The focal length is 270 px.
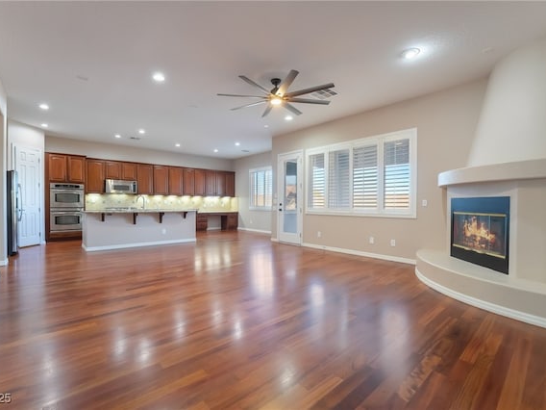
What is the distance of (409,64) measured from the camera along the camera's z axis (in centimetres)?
378

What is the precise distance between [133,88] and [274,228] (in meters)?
4.86

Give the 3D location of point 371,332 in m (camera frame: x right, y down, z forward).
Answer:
(0.85, 1.10, 2.39)

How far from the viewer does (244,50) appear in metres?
3.36

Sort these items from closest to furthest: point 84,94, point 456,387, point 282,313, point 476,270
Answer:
point 456,387
point 282,313
point 476,270
point 84,94

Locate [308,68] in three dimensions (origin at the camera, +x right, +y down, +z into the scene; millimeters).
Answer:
(484, -1894, 3825)

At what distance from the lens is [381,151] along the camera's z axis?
541 centimetres

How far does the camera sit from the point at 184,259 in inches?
205

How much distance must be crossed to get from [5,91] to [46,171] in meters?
3.50

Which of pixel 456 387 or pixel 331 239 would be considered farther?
pixel 331 239

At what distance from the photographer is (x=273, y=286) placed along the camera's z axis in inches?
143

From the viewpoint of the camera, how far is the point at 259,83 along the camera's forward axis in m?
4.28

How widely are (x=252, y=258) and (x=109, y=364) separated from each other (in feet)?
12.0

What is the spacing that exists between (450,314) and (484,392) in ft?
4.13

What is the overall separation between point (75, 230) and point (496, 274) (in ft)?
31.3

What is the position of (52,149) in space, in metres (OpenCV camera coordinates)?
(-6.32, -1.58, 7.62)

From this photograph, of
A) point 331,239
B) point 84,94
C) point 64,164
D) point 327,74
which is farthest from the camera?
point 64,164

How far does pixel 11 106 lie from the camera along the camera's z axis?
5.23 meters

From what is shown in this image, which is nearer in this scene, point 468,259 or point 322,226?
point 468,259

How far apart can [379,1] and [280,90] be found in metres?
1.51

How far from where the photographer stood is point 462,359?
6.62 feet

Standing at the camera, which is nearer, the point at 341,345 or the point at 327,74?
the point at 341,345

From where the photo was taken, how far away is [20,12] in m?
2.65
